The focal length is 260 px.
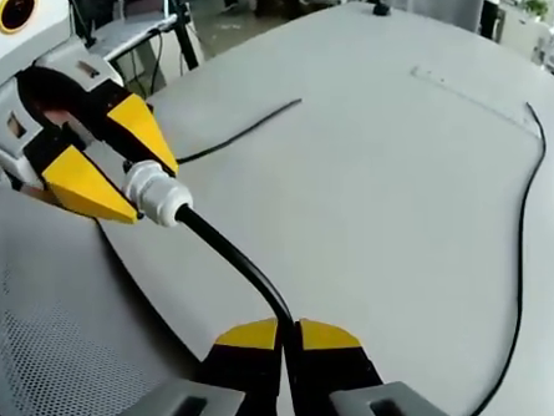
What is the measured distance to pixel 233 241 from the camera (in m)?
0.274

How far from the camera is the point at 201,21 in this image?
11.205 feet

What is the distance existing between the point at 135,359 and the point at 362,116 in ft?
1.386

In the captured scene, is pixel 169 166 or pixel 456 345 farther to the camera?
pixel 456 345

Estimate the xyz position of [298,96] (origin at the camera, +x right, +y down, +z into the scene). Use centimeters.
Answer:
(3.5, -18.6, 41.3)

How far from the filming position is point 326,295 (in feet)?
0.745

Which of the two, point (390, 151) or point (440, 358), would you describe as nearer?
point (440, 358)

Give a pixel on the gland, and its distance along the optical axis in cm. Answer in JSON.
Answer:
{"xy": [156, 194], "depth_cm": 9.9}

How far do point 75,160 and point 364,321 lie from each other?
0.777ft

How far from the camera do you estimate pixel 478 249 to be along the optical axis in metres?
0.221

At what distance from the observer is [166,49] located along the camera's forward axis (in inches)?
60.45

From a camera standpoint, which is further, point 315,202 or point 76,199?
point 315,202

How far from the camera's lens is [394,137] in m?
0.330

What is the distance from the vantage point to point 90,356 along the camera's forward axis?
0.163 meters

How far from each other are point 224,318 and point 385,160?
259 mm

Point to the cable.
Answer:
[233,250]

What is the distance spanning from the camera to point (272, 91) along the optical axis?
43.3cm

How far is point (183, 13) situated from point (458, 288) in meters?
0.796

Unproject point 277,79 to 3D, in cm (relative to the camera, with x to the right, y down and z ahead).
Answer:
(0.0, -24.5, 46.0)

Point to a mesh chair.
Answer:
[57, 356]
